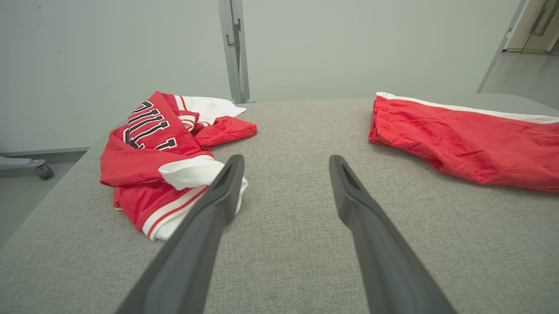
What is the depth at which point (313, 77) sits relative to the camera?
72.6 centimetres

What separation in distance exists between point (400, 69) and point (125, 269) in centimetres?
88.3

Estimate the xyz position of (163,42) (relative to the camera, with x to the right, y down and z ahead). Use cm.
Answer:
(-33.2, -31.2, 60.1)

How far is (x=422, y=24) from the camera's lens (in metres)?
0.656

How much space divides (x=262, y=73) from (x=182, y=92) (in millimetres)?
265

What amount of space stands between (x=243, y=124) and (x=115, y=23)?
552 millimetres

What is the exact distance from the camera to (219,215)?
75 millimetres

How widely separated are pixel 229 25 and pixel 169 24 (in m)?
0.164

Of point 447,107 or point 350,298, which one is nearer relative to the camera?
point 350,298

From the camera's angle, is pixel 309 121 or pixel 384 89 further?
pixel 384 89

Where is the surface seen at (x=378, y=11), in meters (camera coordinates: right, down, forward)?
(0.299, -0.420, 0.624)

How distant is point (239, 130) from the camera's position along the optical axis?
30.5 centimetres

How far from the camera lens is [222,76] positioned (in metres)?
0.677

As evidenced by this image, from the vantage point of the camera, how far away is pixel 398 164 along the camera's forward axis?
0.266 meters

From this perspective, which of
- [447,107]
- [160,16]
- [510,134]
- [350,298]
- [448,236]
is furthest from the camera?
[160,16]

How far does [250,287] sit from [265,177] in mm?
114

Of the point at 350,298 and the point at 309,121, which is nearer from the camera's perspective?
the point at 350,298

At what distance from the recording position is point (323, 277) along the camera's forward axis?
0.571 ft

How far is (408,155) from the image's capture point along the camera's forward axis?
277 millimetres

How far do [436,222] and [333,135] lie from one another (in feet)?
0.535

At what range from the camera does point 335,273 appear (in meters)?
0.176

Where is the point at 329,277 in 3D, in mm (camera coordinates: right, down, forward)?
(42, 105, 174)

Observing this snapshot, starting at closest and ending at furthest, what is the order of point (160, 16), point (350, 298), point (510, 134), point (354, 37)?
1. point (350, 298)
2. point (510, 134)
3. point (160, 16)
4. point (354, 37)
